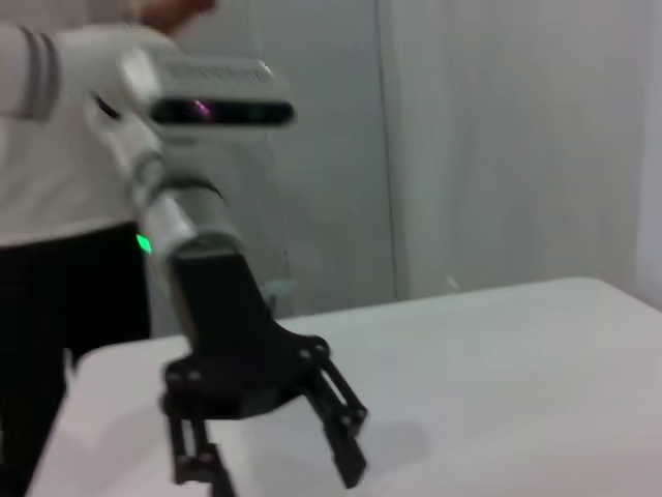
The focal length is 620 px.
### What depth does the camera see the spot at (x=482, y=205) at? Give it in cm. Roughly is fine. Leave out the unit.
112

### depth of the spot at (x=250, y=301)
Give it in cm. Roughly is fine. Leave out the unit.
32

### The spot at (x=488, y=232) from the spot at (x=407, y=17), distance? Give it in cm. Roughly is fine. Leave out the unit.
52

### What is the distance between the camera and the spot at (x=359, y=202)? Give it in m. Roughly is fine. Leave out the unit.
1.62

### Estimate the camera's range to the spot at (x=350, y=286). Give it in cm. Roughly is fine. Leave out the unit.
168

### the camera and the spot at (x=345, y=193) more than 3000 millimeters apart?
nope

